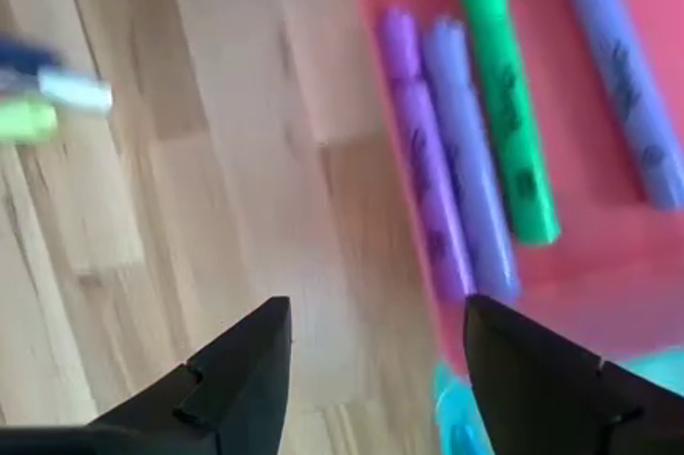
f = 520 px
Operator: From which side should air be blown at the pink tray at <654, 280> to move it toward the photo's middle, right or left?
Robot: right
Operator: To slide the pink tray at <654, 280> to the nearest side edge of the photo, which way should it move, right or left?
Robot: right
